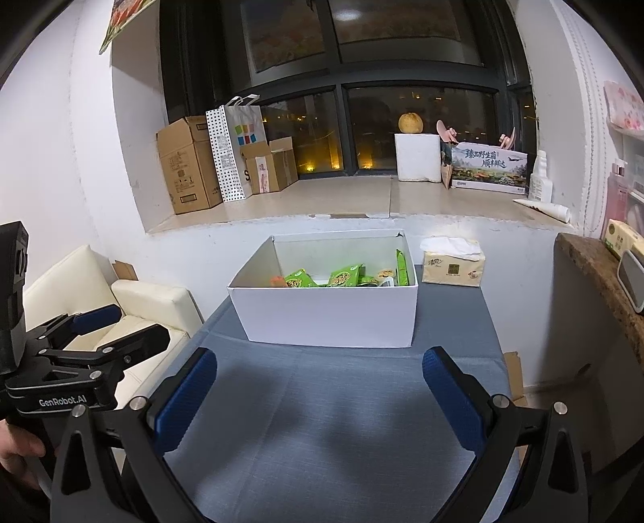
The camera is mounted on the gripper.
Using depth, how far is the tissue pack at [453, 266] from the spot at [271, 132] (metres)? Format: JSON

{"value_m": 1.005}

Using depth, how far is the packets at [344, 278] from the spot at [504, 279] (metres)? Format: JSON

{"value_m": 0.434}

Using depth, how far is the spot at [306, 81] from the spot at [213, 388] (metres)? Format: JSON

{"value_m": 1.130}

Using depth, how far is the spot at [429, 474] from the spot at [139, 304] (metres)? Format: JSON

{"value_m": 1.220}

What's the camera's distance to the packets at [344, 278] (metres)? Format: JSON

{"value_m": 0.498}

